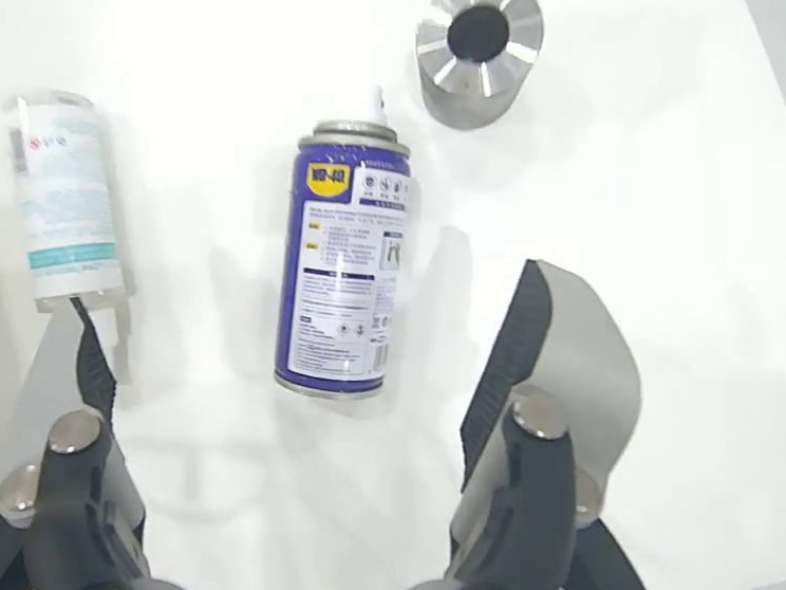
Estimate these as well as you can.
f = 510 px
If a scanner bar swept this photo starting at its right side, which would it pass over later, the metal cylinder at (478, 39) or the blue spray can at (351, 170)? the blue spray can
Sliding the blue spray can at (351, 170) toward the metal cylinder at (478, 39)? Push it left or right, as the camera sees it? right
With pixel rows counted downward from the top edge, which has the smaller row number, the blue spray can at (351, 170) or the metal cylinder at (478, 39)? the metal cylinder
